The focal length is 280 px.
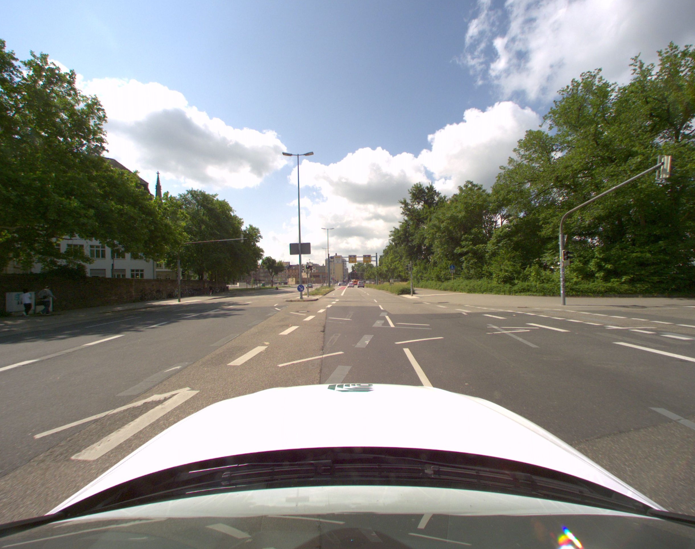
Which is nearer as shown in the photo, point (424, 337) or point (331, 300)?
point (424, 337)

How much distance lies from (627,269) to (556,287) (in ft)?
13.5

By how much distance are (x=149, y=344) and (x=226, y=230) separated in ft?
137

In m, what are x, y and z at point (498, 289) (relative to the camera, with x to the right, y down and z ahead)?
(12.95, 1.27, 23.70)

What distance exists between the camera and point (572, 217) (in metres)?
19.7

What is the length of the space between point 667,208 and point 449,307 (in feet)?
51.5

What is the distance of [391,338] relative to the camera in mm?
7144

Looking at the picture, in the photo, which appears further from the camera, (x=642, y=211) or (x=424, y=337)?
(x=642, y=211)

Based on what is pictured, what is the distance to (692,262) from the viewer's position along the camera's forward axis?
20.9 m

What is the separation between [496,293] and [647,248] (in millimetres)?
9711

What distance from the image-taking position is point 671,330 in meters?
7.44

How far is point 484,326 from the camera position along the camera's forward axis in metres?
8.68

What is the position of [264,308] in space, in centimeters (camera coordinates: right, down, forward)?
(-479, 198, 1588)

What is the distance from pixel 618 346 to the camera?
19.2 feet

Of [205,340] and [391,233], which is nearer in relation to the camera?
[205,340]

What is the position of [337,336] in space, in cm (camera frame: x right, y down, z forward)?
(-27, 169, 760)

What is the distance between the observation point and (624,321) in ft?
29.9

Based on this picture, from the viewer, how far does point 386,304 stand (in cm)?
1810

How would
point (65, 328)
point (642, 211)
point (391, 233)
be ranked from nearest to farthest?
point (65, 328), point (642, 211), point (391, 233)

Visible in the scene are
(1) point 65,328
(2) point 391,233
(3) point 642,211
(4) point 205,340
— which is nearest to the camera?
(4) point 205,340

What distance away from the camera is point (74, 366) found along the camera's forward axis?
17.6 feet

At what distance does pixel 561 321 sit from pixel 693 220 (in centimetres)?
2027

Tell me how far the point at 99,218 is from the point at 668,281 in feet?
121
